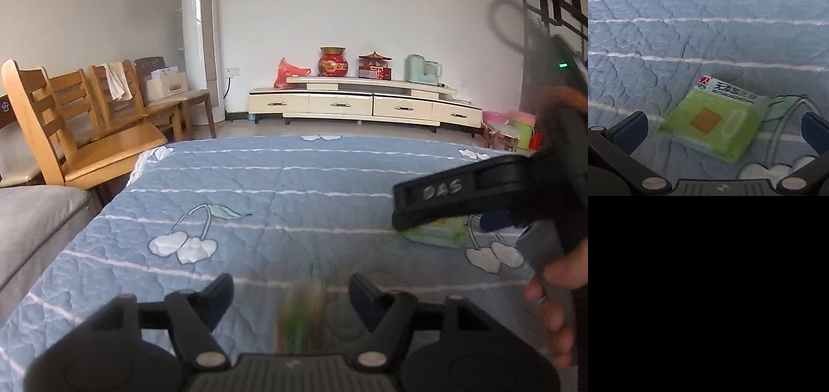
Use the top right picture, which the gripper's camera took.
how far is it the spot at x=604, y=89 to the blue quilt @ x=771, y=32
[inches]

My estimate is 6.1 inches.

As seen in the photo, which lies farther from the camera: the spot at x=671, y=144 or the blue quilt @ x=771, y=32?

The blue quilt @ x=771, y=32 lies farther out.

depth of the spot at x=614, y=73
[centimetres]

About 20.7 centimetres from the camera.

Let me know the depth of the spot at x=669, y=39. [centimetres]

Around 22.2 centimetres.

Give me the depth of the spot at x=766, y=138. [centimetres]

I'd say 14.1 centimetres.

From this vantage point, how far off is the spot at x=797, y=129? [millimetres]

Close to 139 millimetres.

